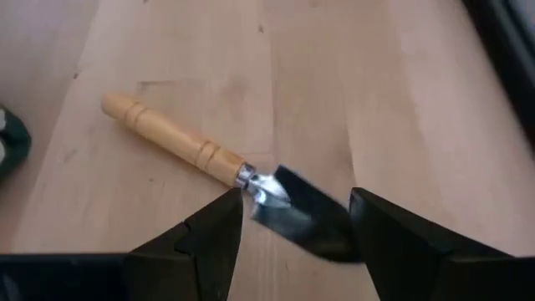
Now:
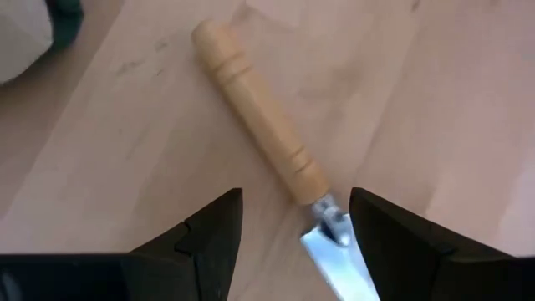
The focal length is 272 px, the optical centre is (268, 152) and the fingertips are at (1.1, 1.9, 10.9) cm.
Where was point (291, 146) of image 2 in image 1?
[197, 143]
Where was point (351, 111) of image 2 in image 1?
[247, 107]
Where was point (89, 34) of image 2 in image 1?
[37, 146]
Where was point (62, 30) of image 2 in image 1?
[15, 151]
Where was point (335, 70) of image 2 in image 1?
[223, 89]
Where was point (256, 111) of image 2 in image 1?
[162, 132]
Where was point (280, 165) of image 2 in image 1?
[197, 162]
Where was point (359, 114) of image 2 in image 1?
[255, 107]
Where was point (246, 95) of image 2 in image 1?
[150, 125]
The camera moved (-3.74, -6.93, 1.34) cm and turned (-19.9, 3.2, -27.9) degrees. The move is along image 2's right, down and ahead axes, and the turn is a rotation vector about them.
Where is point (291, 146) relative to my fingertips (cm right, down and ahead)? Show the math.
Same point in image 1: (197, 143)
Lens distortion: small
Corrected for the turn = (197, 143) rotated by (19.9, -3.2, 27.9) degrees = (212, 5)
Shift in y = 5 - 146 = -141 px
Pixels from centre = 5 - 152 = -147 px
Depth = (focal length × move down - pixels from centre × move ahead) / shift = (272 × (-6.93) - (-147) × 1.34) / (-141) = (-1884.96 - (-196.98)) / (-141) = -1687.98 / (-141) = 12.0 cm
Right of the camera = (x - centre x) × depth / focal length = (291 - 268) × 12.0 / 272 = 1.0 cm
Down from the camera = (y - centre y) × depth / focal length = (146 - 152) × 12.0 / 272 = -0.3 cm
Offset = (right, down, depth) - fingertips = (1.0, -0.3, 12.0) - (1.1, 1.9, 10.9) = (-0.1, -2.2, 1.1) cm
Would the fingertips close on that exact spot? no
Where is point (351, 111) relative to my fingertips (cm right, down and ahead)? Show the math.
Same point in image 1: (247, 107)
Lens distortion: small
Corrected for the turn = (247, 107) rotated by (19.9, -3.2, 27.9) degrees = (280, -6)
Shift in y = -6 - 111 = -117 px
Pixels from centre = -6 - 152 = -158 px
Depth = (focal length × move down - pixels from centre × move ahead) / shift = (272 × (-6.93) - (-158) × 1.34) / (-117) = (-1884.96 - (-211.72)) / (-117) = -1673.24 / (-117) = 14.3 cm
Right of the camera = (x - centre x) × depth / focal length = (351 - 268) × 14.3 / 272 = 4.4 cm
Down from the camera = (y - centre y) × depth / focal length = (111 - 152) × 14.3 / 272 = -2.2 cm
Offset = (right, down, depth) - fingertips = (4.4, -2.2, 14.3) - (1.1, 1.9, 10.9) = (3.3, -4.1, 3.4) cm
Would the fingertips close on that exact spot? no
